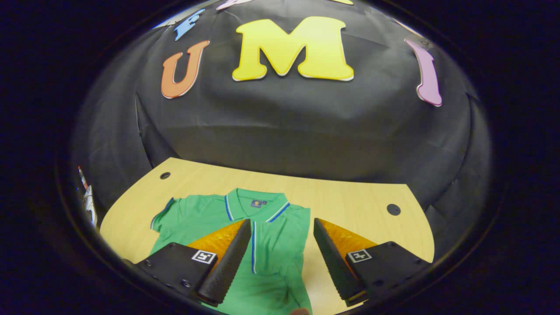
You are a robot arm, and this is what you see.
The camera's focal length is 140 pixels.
Which is farther out, the wooden table at 350,197 or the point at 373,84?
A) the point at 373,84 B) the wooden table at 350,197
-> B) the wooden table at 350,197
How far off is the black cloth wall at 306,131 from whoever took this picture?
A) 39.3 cm B) 61.6 cm C) 96.5 cm
-> A) 39.3 cm
Looking at this photo, what's the depth of the point at 249,203?
A) 70.7 cm B) 36.2 cm
-> B) 36.2 cm
Depth reading at the point at 366,131?
A) 61.3 cm B) 34.6 cm C) 19.5 cm
-> B) 34.6 cm
Compare the depth of the point at 216,174 and the point at 273,131. Which is farther?
A) the point at 273,131 B) the point at 216,174
-> B) the point at 216,174
How far off is the point at 346,185 from whoever took this picture?
A) 43.4 cm B) 28.3 cm
-> A) 43.4 cm
